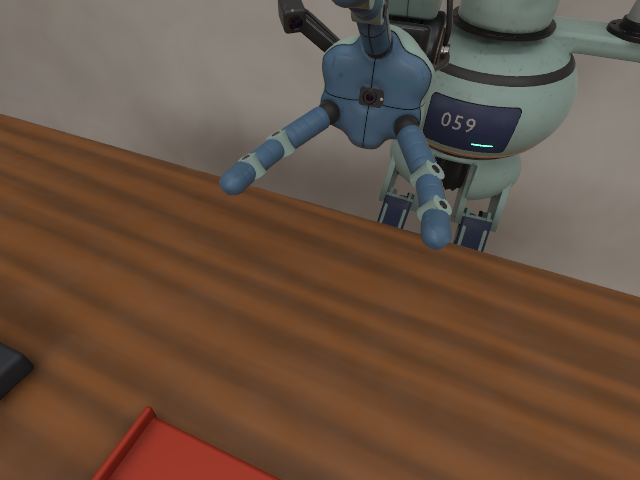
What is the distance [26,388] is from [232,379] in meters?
0.188

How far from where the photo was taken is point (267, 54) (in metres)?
1.365

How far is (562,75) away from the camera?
0.585 meters

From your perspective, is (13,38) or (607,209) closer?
(607,209)

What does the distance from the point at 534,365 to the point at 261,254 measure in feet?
1.113

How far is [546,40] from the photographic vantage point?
59.2 cm

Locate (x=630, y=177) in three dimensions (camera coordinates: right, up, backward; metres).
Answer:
(1.009, 0.203, -1.163)

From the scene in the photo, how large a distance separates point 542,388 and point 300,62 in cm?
130.5

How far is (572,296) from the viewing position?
1.480ft

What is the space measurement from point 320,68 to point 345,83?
1.162 metres

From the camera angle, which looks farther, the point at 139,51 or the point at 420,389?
the point at 139,51

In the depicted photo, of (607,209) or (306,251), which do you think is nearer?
(306,251)

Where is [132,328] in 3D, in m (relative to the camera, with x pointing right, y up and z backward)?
(-0.201, -0.095, -0.384)

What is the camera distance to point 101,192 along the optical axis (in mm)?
556

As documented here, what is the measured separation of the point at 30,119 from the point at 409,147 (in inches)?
107.34

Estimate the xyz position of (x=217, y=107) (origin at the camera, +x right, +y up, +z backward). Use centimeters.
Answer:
(-45.9, 59.4, -160.4)

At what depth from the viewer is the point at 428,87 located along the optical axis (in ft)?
0.874

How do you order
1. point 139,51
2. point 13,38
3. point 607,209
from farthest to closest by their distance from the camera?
1. point 13,38
2. point 139,51
3. point 607,209

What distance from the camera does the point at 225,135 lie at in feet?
5.531

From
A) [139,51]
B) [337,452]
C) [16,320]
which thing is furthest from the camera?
[139,51]

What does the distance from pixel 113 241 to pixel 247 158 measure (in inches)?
12.53

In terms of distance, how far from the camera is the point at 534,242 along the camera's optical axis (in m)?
1.432

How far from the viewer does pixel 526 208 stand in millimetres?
1357
